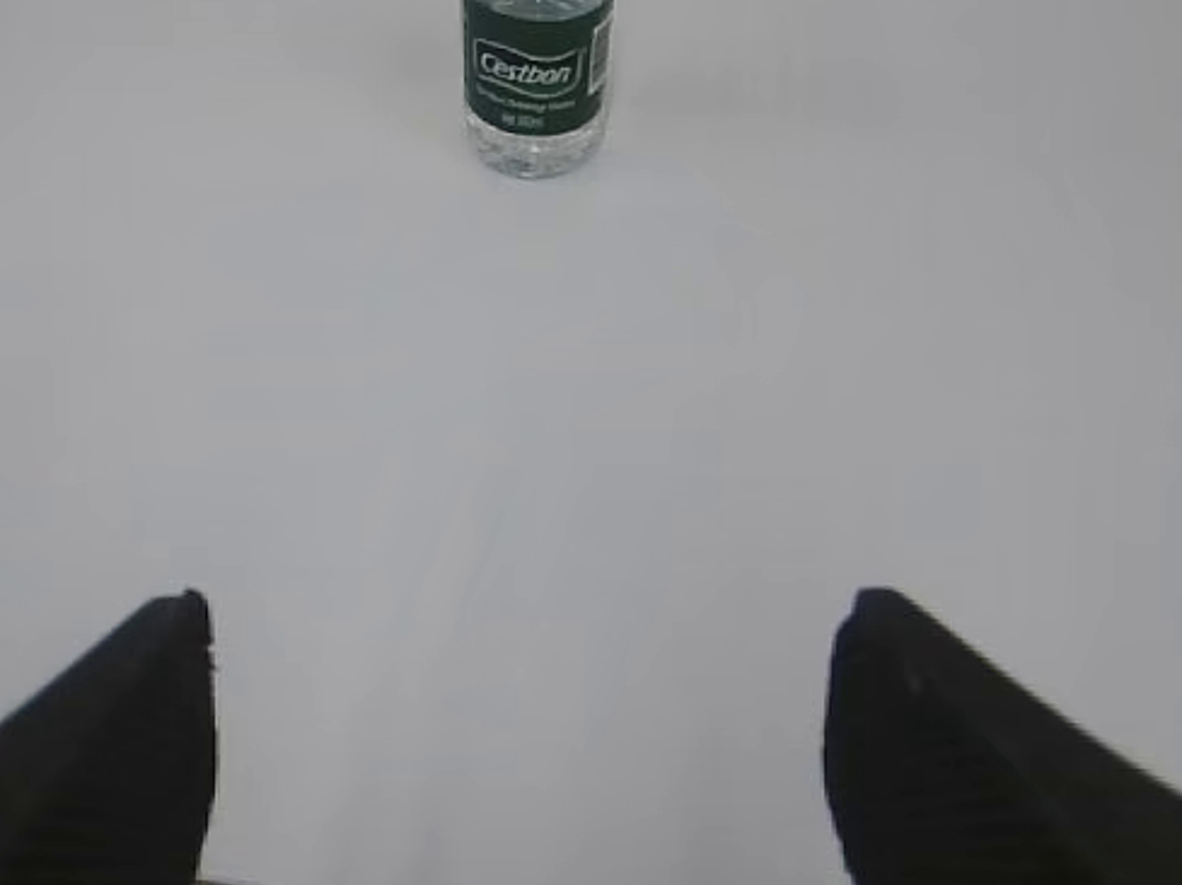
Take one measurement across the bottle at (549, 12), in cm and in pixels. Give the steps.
Actual size ≈ 5.5 cm
Edges: (465, 12), (612, 12)
Size in the image = 612 − 465 = 147 px
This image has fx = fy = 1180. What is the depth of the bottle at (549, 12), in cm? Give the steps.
Distance = focal length × actual size / size in the image = 1180 × 5.5 / 147 = 44.1 cm
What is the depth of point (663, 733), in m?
0.348
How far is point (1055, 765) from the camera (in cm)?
8.4
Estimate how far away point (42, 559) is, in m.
0.379
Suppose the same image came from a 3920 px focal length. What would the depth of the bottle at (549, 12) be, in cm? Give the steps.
Distance = focal length × actual size / size in the image = 3920 × 5.5 / 147 = 146.7 cm
